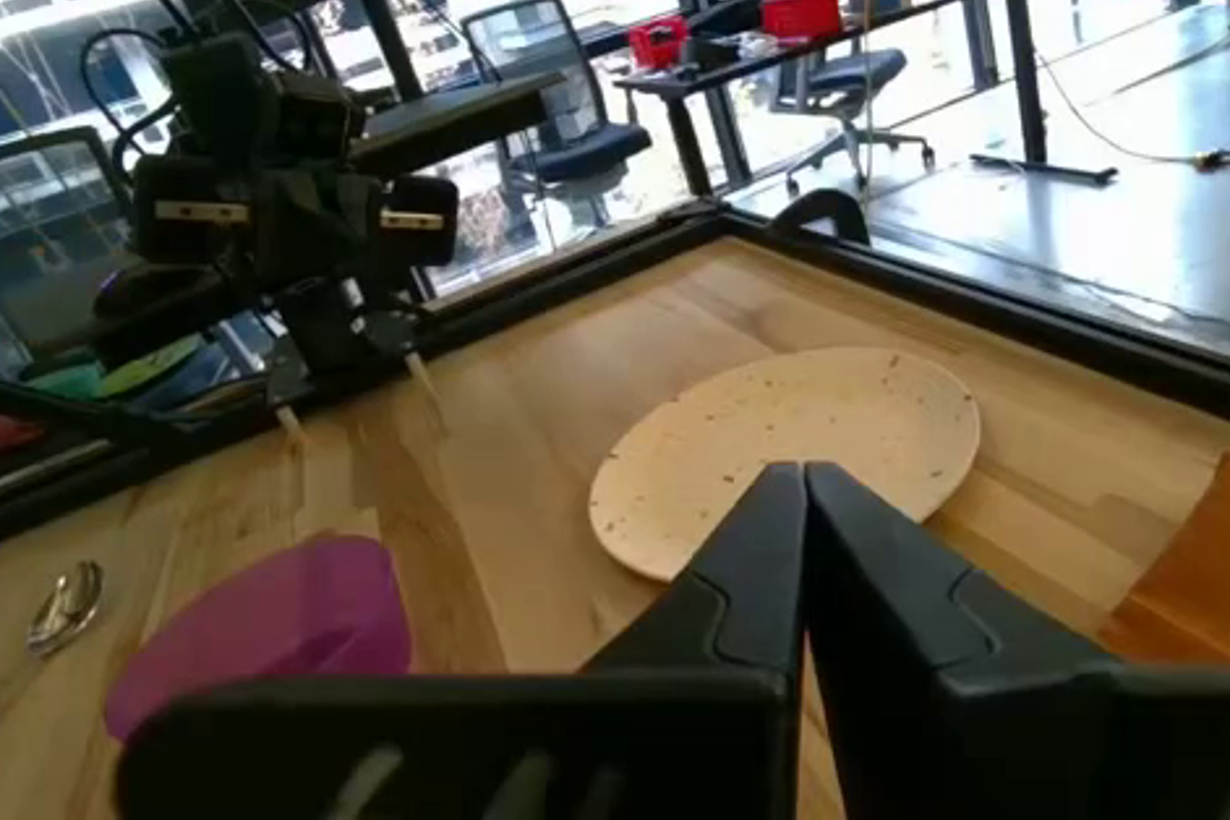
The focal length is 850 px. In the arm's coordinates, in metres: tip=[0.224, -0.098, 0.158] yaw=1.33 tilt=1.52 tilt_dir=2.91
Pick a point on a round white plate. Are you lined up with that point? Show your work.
Round white plate: at (855, 406)
Where the gripper would land if lowered vertically: below the image
Offset right in the image: about 0.021 m
Offset up in the image: about 0.343 m
Image right, in the arm's axes = (cos(yaw), sin(yaw)) = (cos(1.33), sin(1.33)) = (0.238, 0.971)
Image up, in the arm's axes = (-sin(yaw), cos(yaw)) = (-0.971, 0.238)
Move = offset right * image right + offset up * image up = 0.021 * (0.238, 0.971) + 0.343 * (-0.971, 0.238) = (-0.328, 0.102) m
New position = tip + move = (0.224, -0.098) + (-0.328, 0.102) = (-0.104, 0.004) m
Length of the move = sqrt((-0.328)^2 + 0.102^2) = 0.343 m
Lined up (within 0.02 m)? 0.343 >= 0.02, so no
